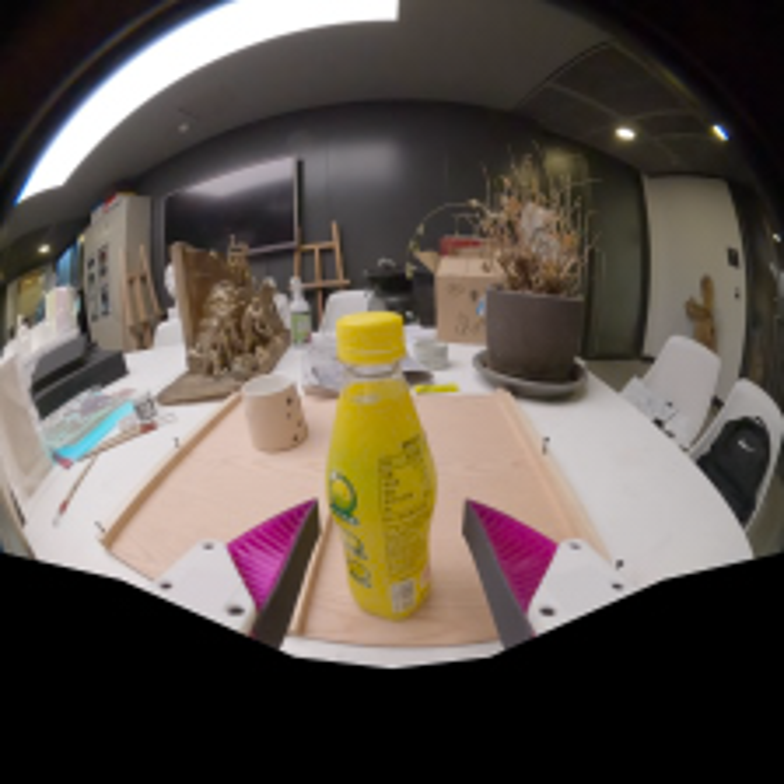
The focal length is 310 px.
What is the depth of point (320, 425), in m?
0.50
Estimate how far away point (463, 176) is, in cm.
215.6
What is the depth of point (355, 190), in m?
2.20
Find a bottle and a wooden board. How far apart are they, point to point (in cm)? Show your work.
Bottle: pixel (379, 463), depth ≈ 14.1 cm
Wooden board: pixel (484, 449), depth ≈ 41.9 cm
Offset across the image ≈ 14.6 cm
Depth offset = 41.9 − 14.1 = 27.8 cm
Straight-line distance = √(offset across the image² + depth offset²) = √(14.6² + 27.8²) = 31.4 cm
